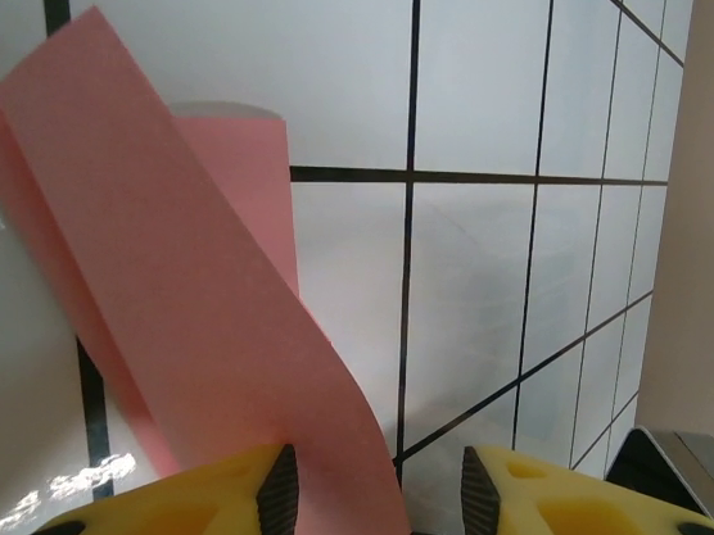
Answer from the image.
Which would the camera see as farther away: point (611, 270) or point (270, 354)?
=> Point (611, 270).
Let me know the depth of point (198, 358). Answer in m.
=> 0.10 m.
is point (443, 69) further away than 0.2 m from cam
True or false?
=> False.
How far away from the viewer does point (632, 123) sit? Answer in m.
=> 0.34 m.
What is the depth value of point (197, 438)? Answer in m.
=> 0.10 m.
